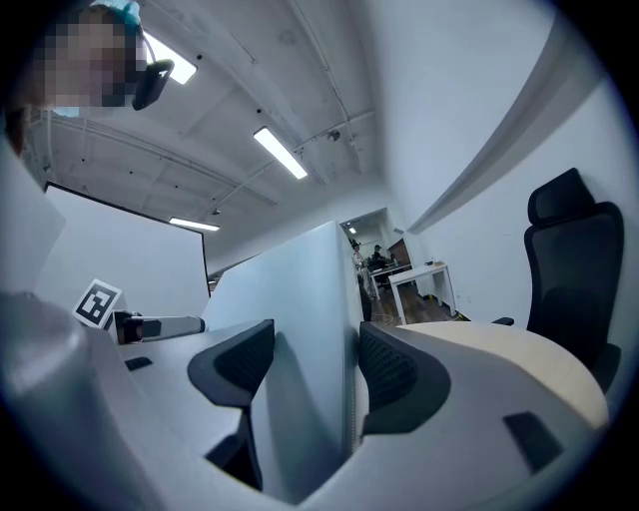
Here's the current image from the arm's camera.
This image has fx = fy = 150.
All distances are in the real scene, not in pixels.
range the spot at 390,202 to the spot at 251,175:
3.08 metres
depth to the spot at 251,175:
2.92 metres
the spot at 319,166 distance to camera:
2.85 metres
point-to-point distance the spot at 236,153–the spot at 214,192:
1.48 metres
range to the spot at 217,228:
3.55 metres
